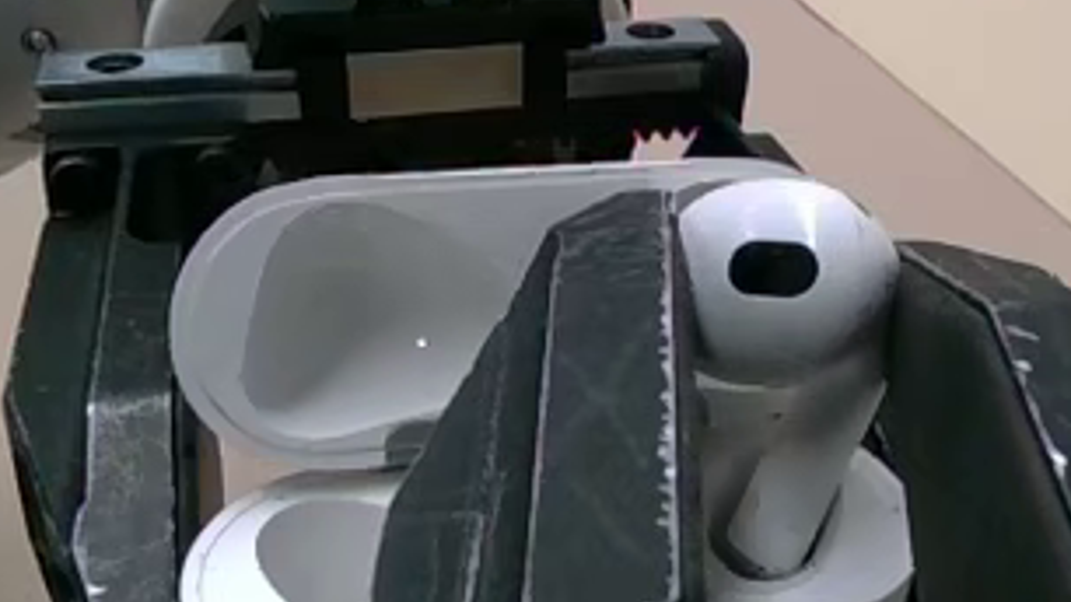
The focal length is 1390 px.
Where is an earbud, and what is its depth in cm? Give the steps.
Position in the image: (792, 271)
Edges: (783, 181), (819, 529)
Apparent size = √((819 − 783)² + (529 − 181)²) = 350 px
Actual size ≈ 2.6 cm
Depth = focal length × actual size / apparent size = 1390 × 2.6 / 350 = 10.3 cm
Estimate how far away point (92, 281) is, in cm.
13.6
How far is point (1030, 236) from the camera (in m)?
0.47
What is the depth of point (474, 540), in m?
0.06
